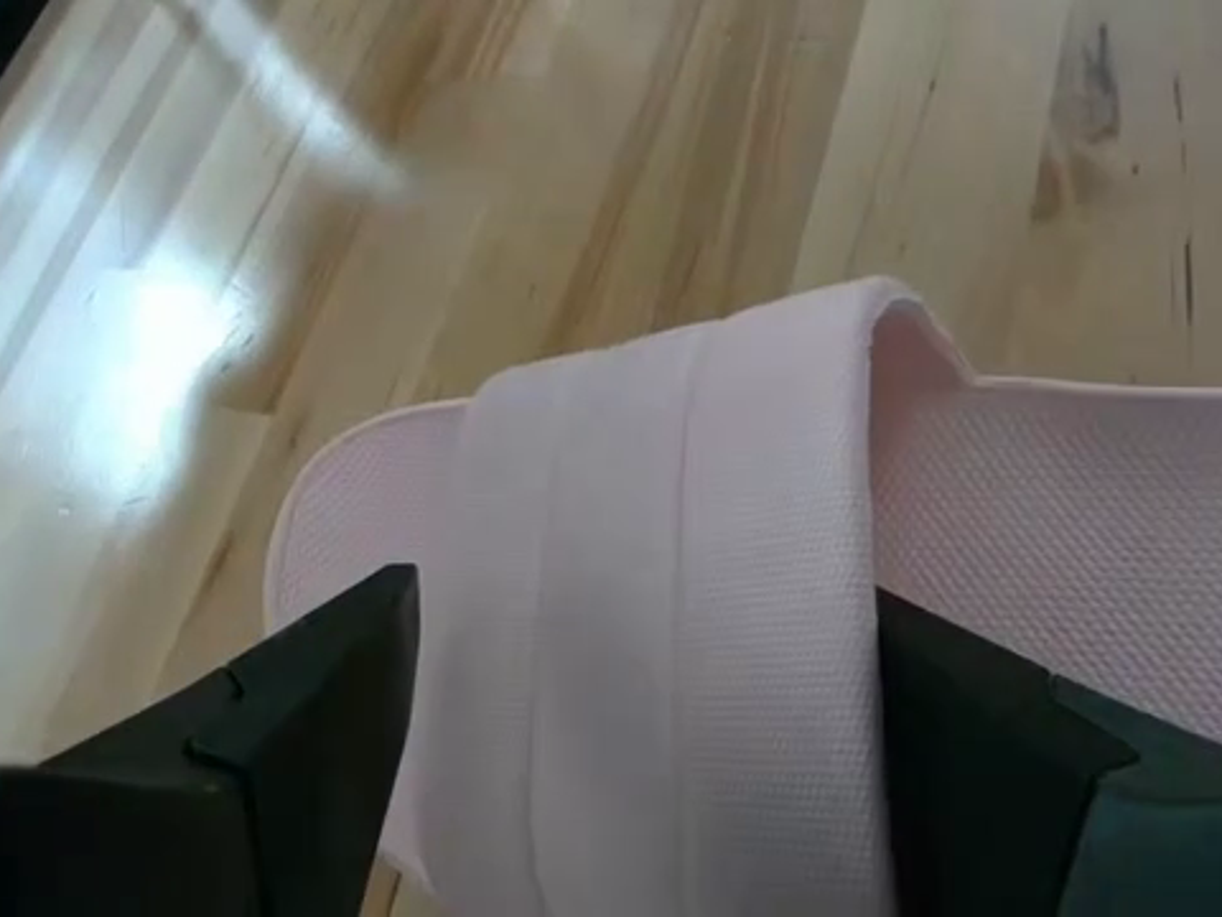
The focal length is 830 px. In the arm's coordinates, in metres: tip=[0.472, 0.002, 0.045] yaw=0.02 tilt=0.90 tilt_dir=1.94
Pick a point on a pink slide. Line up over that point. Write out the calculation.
Pink slide: pixel (653, 510)
Spot straight below the gripper: (629, 609)
Gap right in the picture: about 0.007 m
Gap up in the picture: about 0.010 m
Picture right, in the arm's axes = (cos(yaw), sin(yaw)) = (cos(0.02), sin(0.02)) = (1.000, 0.020)
Picture up, in the arm's axes = (-sin(yaw), cos(yaw)) = (-0.020, 1.000)
Move = gap right * picture right + gap up * picture up = 0.007 * (1.000, 0.020) + 0.010 * (-0.020, 1.000) = (0.007, 0.010) m
Goal = tip + move = (0.472, 0.002) + (0.007, 0.010) = (0.479, 0.012) m
Length of the move = sqrt(0.007^2 + 0.010^2) = 0.012 m
Lined up already (within 0.02 m)? 0.012 < 0.02, so yes
